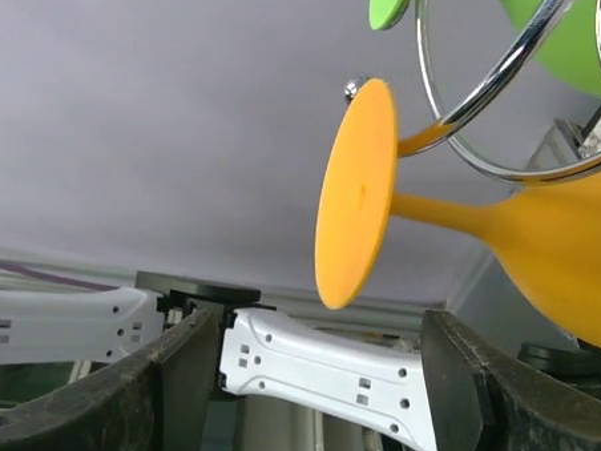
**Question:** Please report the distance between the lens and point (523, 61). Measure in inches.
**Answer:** 5.0

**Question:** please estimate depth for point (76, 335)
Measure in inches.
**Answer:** 15.6

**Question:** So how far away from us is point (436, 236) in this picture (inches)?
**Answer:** 23.5

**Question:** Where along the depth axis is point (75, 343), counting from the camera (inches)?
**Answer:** 15.6

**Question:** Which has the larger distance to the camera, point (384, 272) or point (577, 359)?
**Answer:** point (384, 272)

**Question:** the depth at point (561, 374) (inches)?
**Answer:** 10.6

